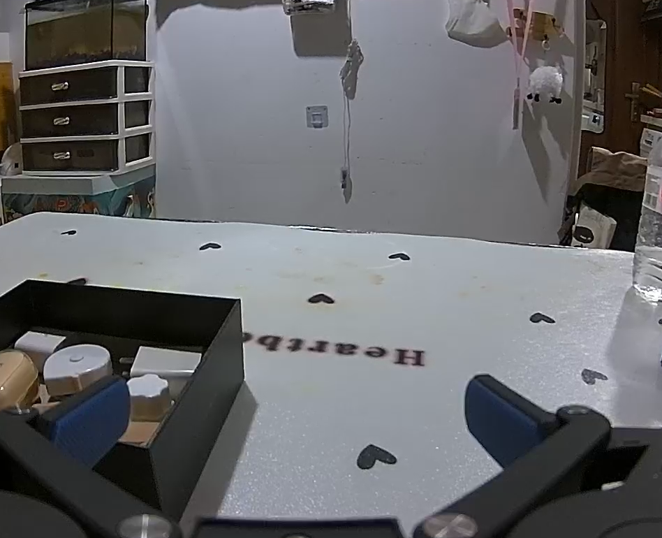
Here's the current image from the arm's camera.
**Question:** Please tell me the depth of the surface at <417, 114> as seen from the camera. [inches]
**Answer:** approximately 49.9 in

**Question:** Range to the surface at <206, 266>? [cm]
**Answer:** approximately 64.1 cm

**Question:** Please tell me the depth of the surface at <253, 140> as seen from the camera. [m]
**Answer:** approximately 1.371 m

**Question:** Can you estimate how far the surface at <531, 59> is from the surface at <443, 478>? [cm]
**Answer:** approximately 114.8 cm

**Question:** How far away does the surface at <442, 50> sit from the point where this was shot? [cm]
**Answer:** approximately 119.9 cm

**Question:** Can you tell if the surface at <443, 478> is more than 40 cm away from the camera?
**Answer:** no

